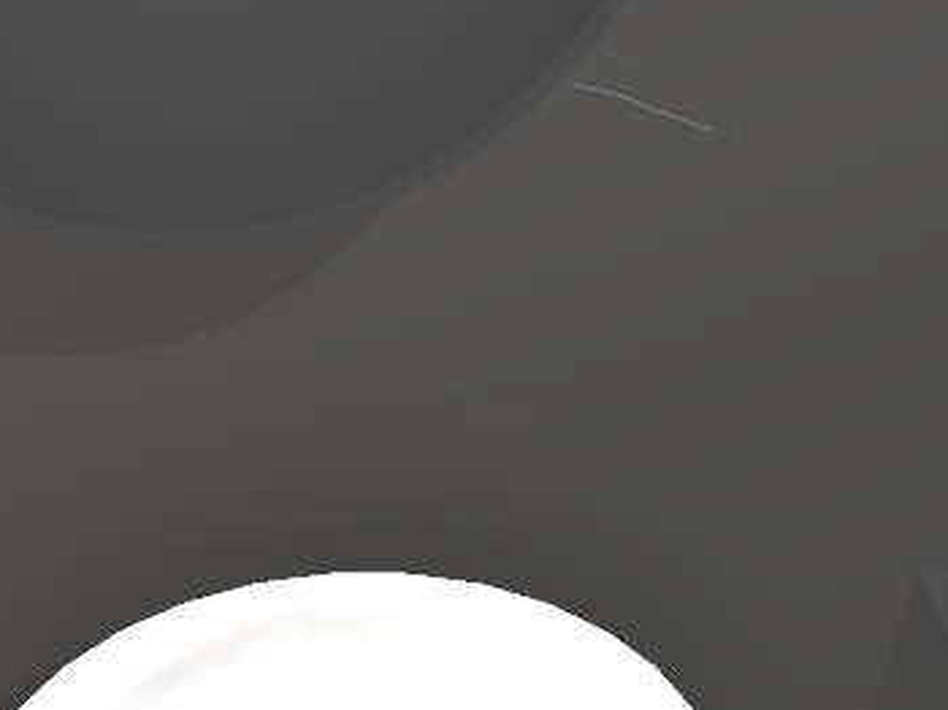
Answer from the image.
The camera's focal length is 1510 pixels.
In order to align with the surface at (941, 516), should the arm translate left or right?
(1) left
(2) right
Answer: (2) right
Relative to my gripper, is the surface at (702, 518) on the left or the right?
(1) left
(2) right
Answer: (2) right
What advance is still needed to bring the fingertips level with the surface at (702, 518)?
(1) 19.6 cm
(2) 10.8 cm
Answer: (1) 19.6 cm
